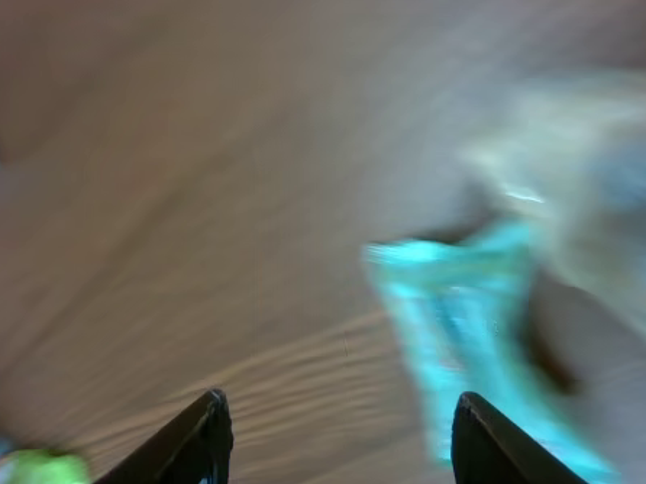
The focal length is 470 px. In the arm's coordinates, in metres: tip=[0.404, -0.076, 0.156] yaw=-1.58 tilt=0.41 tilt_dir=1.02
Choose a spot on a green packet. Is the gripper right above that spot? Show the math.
Green packet: at (451, 287)
Going straight down, the gripper lands at: (450, 249)
Offset right in the image ≈ 0.002 m
Offset up in the image ≈ -0.020 m
Image right, in the arm's axes = (cos(yaw), sin(yaw)) = (cos(-1.58), sin(-1.58)) = (-0.009, -1.000)
Image up, in the arm's axes = (-sin(yaw), cos(yaw)) = (1.000, -0.009)
Move = offset right × image right + offset up × image up = 0.002 × (-0.009, -1.000) + (-0.020) × (1.000, -0.009) = (-0.020, -0.002) m
New position = tip + move = (0.404, -0.076) + (-0.020, -0.002) = (0.384, -0.078) m
Length of the move = √((-0.020)² + (-0.002)²) = 0.02010 m
Lined up (within 0.02 m)? 0.02010 ≥ 0.02, so no
